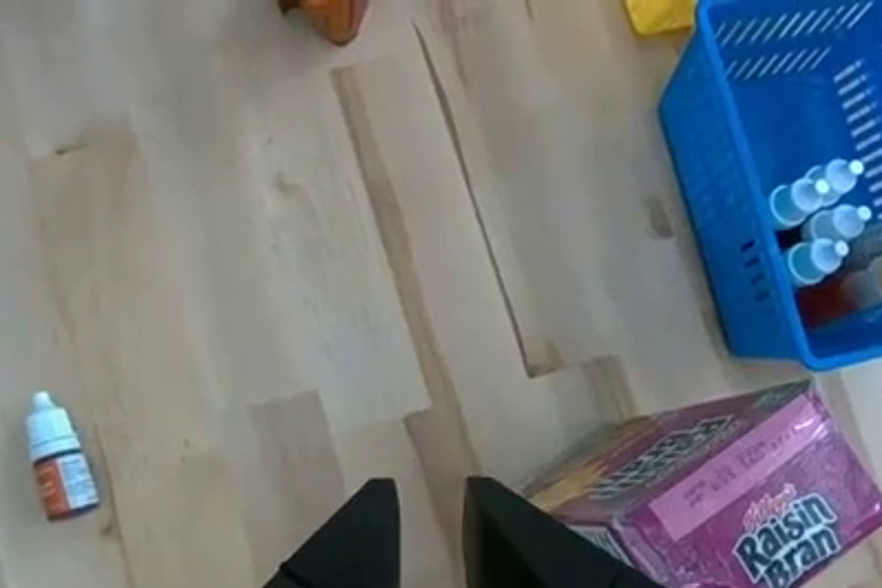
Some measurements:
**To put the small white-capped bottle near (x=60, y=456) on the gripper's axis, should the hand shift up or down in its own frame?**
down

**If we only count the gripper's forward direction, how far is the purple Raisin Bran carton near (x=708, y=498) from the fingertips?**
2.5 inches

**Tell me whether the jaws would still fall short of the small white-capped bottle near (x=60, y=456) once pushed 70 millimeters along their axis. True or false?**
true

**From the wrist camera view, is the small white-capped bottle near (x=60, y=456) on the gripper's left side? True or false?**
true

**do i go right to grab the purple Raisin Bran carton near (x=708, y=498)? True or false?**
true

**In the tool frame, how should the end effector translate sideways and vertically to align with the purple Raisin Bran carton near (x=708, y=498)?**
right by 2.8 inches; down by 1.2 inches

